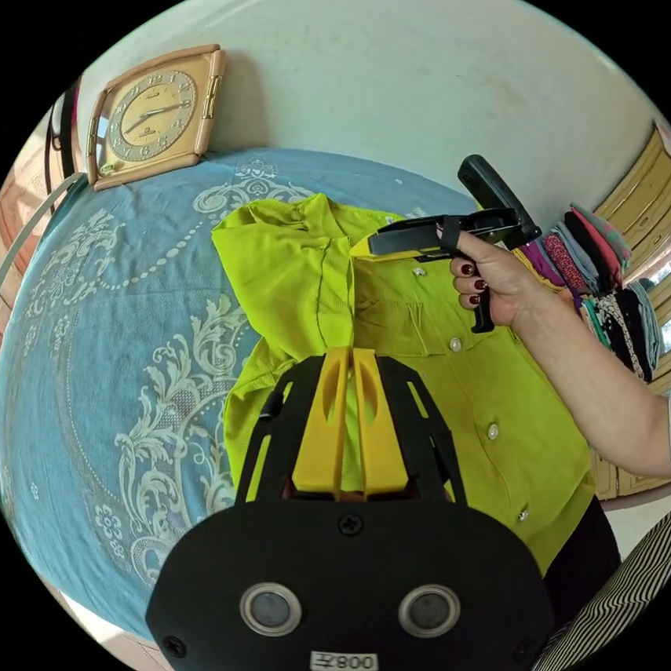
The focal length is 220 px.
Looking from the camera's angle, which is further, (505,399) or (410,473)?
(505,399)

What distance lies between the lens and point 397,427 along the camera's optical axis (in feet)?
0.244

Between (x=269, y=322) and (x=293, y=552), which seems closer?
(x=293, y=552)

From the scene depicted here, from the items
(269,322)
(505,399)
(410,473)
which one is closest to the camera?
(410,473)

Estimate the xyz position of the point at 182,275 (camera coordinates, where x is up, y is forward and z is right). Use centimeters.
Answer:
(8.9, 26.5, -21.5)

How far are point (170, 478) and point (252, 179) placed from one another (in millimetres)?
550

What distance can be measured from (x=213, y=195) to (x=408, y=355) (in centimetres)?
47.2

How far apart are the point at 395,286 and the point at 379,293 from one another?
1.58 inches

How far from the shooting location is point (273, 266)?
10.33 inches

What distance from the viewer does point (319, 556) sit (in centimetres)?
3.5

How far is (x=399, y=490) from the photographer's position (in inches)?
2.17

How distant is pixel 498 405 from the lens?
26.9cm

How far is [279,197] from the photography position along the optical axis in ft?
1.286

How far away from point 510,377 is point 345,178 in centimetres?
57.9

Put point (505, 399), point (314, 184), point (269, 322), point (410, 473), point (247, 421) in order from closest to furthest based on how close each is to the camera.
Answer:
point (410, 473) → point (247, 421) → point (269, 322) → point (505, 399) → point (314, 184)

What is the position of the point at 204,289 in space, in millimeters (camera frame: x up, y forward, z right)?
(64, 262, -173)

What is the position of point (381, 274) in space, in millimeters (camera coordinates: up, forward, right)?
(97, 336, 70)

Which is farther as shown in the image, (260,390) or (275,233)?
(275,233)

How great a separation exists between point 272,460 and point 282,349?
0.164m

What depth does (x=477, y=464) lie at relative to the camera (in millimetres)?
211

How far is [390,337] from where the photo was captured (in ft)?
0.939

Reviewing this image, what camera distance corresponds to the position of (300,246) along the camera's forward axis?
0.923 ft

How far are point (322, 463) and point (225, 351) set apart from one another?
0.208 metres
